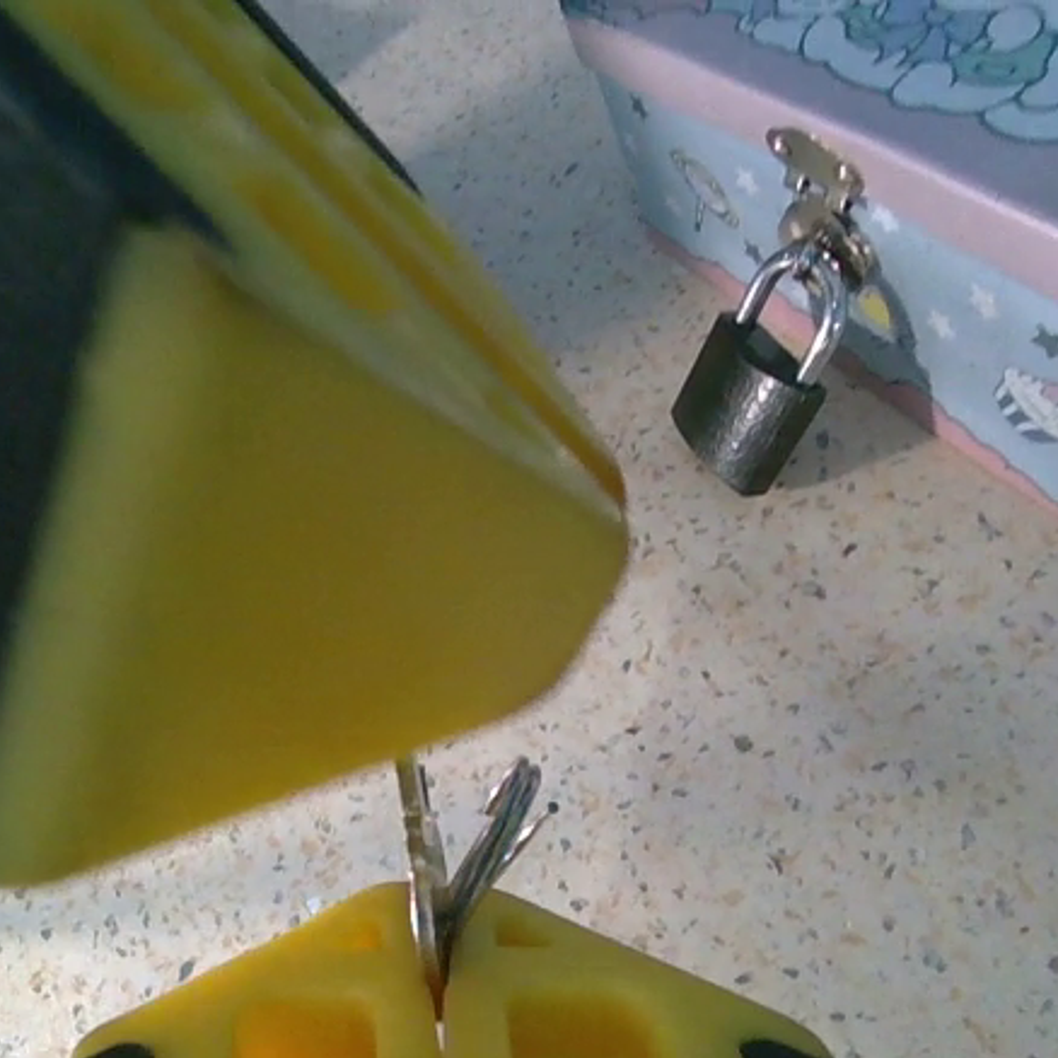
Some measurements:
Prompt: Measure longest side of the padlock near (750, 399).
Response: About 5 cm.

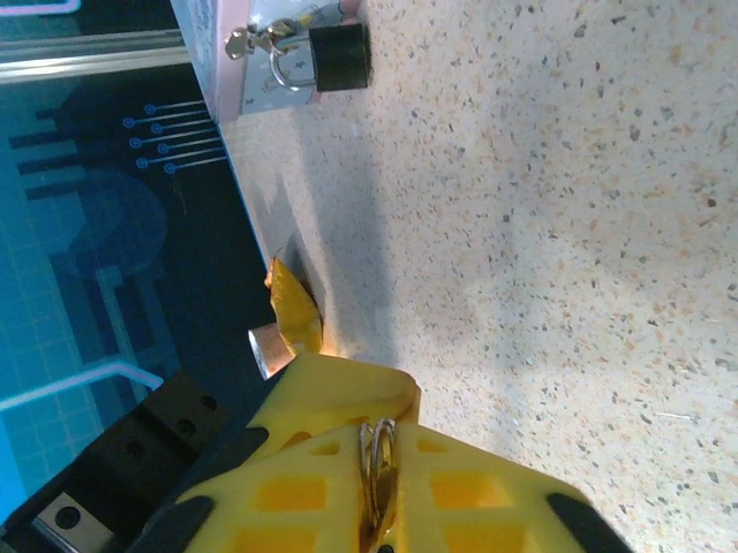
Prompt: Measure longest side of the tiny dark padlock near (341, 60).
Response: About 5 cm.

